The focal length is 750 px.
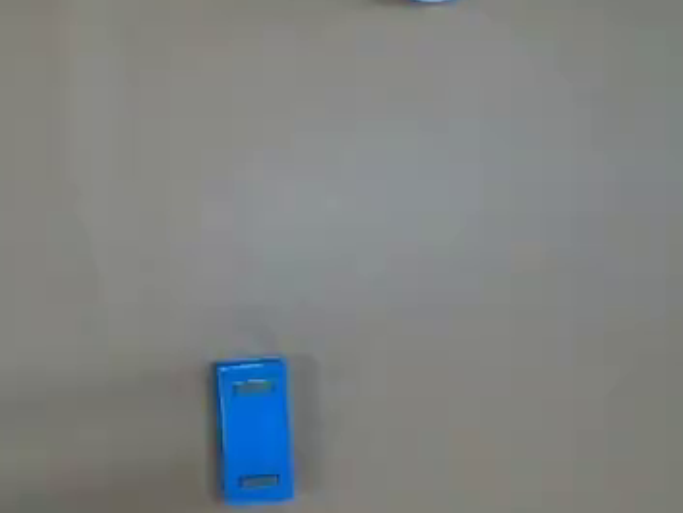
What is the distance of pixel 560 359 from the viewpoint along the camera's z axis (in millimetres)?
619

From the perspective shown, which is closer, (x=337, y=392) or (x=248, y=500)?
(x=248, y=500)

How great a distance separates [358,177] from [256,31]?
0.457 feet

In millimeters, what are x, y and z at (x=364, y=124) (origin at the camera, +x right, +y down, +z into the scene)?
(17, -103, 605)

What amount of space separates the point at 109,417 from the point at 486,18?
0.435 metres

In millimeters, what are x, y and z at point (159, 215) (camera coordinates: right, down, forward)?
(-143, -32, 581)

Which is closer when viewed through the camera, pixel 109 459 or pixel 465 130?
pixel 109 459

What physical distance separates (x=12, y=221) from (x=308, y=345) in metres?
0.252

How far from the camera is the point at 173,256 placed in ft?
1.907

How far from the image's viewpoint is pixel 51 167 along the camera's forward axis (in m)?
0.572

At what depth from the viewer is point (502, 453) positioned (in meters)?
0.610

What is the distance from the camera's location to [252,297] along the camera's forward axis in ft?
1.930

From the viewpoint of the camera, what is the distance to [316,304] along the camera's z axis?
1.951 ft

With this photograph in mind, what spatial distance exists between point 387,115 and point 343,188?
6.8 cm

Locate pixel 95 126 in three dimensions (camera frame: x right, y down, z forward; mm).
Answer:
(-192, -101, 577)

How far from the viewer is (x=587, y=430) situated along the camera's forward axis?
24.40 inches

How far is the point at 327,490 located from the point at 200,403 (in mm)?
124

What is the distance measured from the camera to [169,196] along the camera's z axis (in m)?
0.583

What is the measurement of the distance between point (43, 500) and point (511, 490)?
1.232ft

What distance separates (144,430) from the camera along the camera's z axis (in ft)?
1.879
